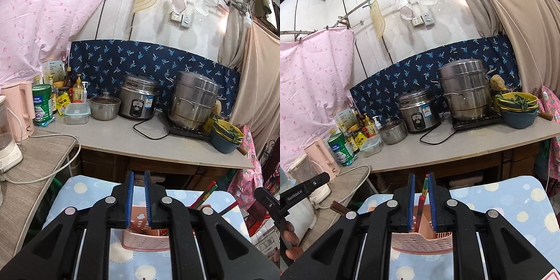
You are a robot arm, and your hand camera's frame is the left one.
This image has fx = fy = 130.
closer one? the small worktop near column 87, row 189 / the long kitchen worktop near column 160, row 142 The small worktop
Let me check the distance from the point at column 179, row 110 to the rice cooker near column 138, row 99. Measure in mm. 241mm
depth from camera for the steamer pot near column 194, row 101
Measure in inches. 25.2in
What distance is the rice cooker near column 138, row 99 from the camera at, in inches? 28.8in
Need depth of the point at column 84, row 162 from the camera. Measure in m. 0.718m
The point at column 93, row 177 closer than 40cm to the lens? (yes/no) No
